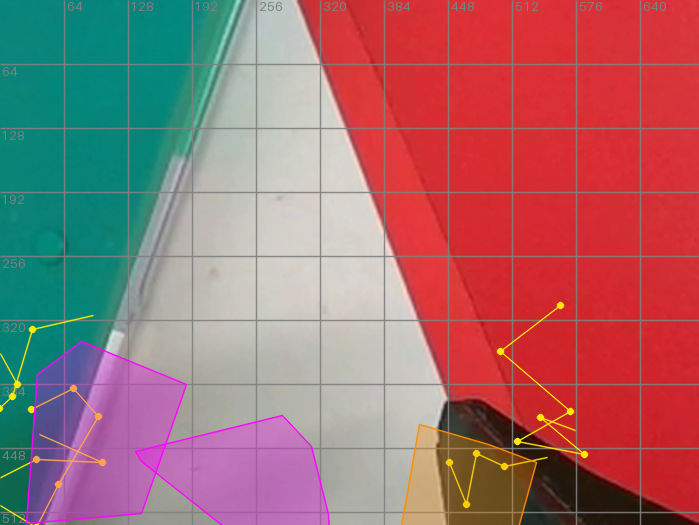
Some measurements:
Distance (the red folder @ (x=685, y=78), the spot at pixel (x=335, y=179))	78 millimeters.
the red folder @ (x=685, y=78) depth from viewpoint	215 millimeters.
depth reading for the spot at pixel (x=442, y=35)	225 millimeters.
